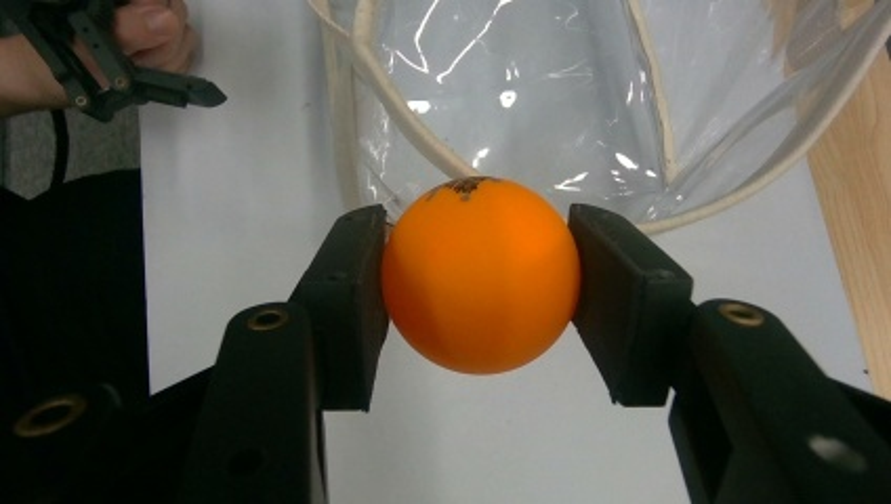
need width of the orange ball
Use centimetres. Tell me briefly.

4.1 centimeters wide.

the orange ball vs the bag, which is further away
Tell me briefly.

The bag lies farther out.

